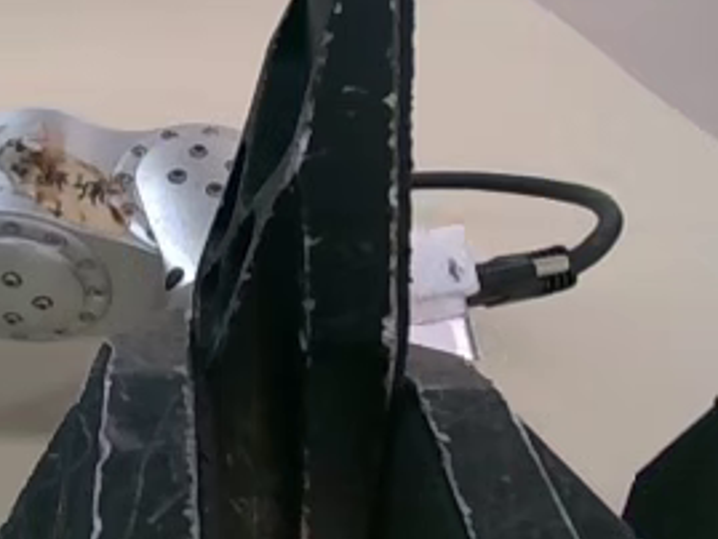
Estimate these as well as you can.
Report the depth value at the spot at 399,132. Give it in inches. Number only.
2.9
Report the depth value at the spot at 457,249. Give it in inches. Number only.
10.6
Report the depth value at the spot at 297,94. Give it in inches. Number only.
3.1
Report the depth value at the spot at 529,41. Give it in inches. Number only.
22.3
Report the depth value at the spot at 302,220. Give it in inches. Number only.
2.9
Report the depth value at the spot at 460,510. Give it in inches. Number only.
2.7
